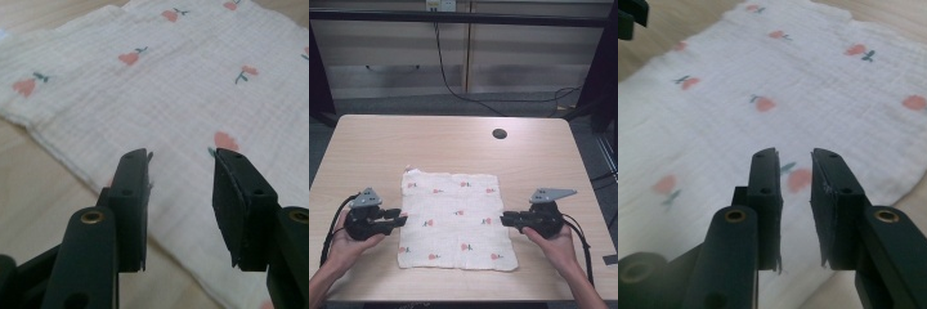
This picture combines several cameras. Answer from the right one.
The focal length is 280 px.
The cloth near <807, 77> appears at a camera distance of 23cm.
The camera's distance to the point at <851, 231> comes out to 7cm.
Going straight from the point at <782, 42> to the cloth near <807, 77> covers 6cm.
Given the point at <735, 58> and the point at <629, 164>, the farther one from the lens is the point at <735, 58>.
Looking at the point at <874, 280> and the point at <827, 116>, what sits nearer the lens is the point at <874, 280>.
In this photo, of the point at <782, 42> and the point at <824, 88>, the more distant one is the point at <782, 42>.
